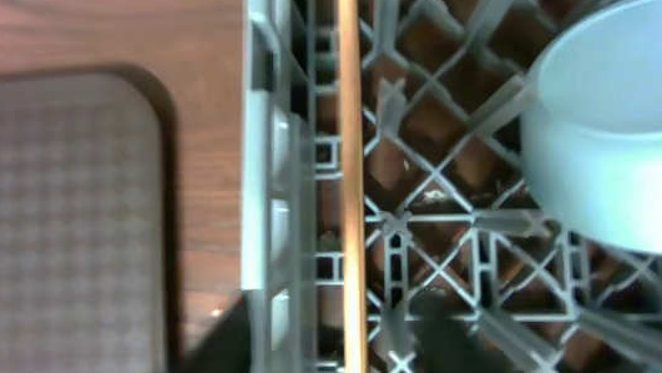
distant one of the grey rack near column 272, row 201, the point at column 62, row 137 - the point at column 62, row 137
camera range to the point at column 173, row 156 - 264 millimeters
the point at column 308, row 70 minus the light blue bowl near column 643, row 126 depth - 97 millimeters
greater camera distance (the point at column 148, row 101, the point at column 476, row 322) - the point at column 148, row 101
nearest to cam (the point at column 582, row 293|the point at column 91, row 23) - the point at column 582, row 293
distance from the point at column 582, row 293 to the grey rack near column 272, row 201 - 177 millimeters
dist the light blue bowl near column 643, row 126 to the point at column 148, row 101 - 266 millimeters
